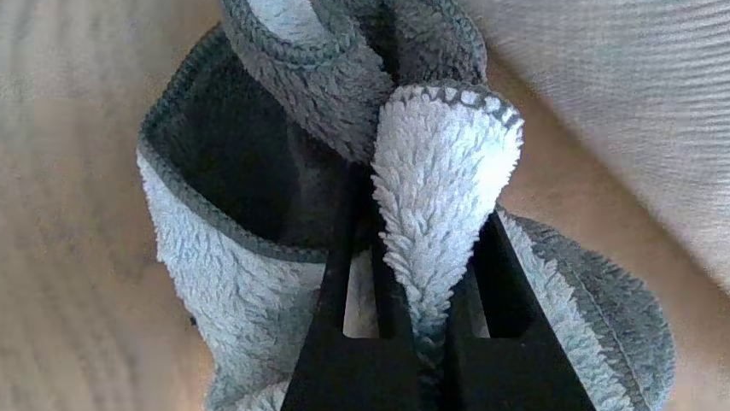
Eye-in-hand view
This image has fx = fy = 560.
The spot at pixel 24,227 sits 7.2 inches from the camera.
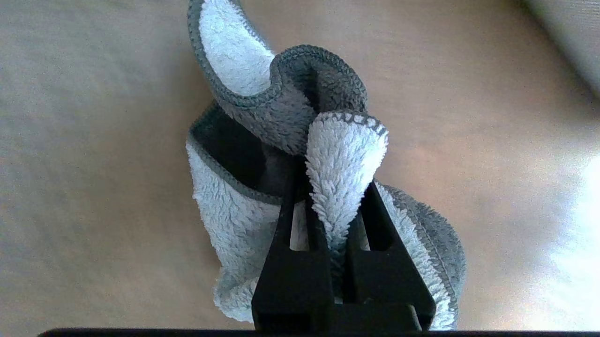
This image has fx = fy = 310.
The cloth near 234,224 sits 5.2 inches from the camera.
